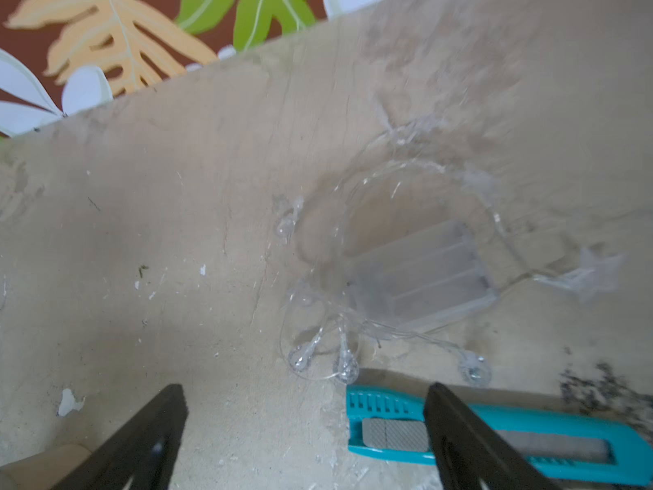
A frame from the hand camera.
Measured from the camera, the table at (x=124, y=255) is 25.5 cm away.
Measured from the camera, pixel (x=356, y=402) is 16.6 cm away.
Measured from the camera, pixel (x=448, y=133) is 21.5 cm away.
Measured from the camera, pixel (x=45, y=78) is 31.1 cm away.
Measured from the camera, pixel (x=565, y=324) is 16.8 cm away.
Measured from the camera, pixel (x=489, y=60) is 22.4 cm away.
